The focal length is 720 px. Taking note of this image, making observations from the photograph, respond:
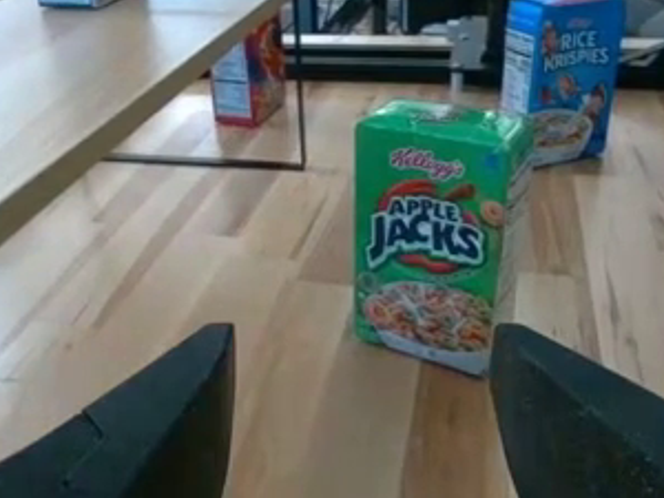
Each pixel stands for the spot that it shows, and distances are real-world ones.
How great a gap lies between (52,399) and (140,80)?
0.164 meters

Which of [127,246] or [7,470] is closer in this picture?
[7,470]

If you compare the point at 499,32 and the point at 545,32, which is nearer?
the point at 545,32

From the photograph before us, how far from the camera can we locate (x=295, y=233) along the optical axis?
0.486 meters

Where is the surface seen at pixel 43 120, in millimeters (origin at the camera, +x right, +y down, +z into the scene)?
(-114, -51, 277)

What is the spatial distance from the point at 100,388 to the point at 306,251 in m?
0.162

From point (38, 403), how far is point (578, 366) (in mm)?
320

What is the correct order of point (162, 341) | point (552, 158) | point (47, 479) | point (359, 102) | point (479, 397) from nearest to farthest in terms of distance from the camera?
point (47, 479)
point (479, 397)
point (162, 341)
point (552, 158)
point (359, 102)

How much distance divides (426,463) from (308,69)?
0.544 meters

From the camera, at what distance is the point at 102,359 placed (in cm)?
37.9

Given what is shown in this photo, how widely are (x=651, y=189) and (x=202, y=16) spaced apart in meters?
0.334

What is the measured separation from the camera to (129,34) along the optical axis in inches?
15.16

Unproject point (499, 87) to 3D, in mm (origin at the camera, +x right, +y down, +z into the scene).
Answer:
(166, -161, 717)

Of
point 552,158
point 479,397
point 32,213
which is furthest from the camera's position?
point 552,158

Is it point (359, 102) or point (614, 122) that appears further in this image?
point (359, 102)

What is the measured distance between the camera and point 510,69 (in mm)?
541

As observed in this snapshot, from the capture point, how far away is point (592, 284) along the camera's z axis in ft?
1.377

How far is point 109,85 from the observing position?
31.0 cm

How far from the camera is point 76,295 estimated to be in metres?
0.432

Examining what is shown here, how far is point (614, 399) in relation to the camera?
8.0cm

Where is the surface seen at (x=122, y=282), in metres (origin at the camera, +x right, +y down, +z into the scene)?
(-0.130, 0.021, 0.443)

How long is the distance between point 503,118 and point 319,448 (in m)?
0.166

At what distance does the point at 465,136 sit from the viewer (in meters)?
0.301
